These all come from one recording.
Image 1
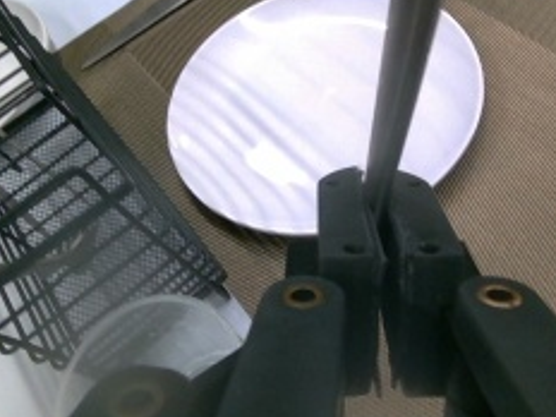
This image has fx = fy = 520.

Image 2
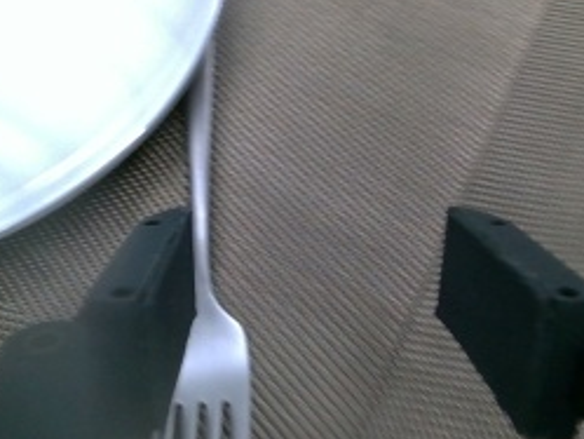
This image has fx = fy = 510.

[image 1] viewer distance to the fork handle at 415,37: 63 mm
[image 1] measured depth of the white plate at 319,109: 333 mm
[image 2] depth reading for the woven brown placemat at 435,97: 167 mm
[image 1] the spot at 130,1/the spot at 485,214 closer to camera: the spot at 485,214
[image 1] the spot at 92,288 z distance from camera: 311 mm
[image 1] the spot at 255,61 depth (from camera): 367 mm
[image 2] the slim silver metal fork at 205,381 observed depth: 122 mm
